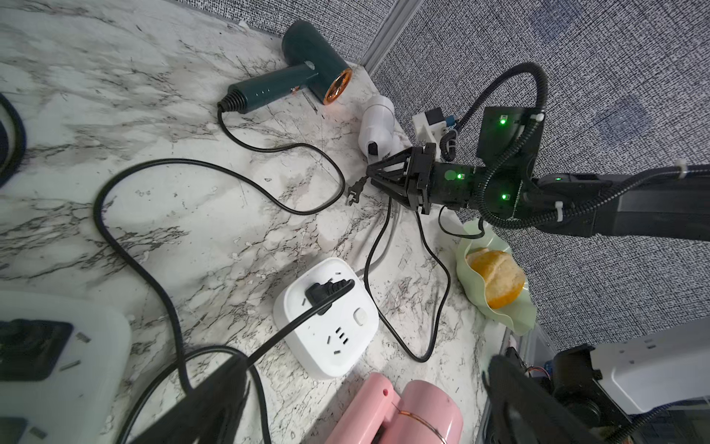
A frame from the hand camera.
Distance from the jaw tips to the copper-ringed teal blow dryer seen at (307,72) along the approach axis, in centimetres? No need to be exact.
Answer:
39
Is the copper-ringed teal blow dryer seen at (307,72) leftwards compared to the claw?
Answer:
Yes.
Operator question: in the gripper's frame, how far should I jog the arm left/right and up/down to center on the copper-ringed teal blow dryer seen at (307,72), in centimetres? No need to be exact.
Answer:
9 to the left, 11 up
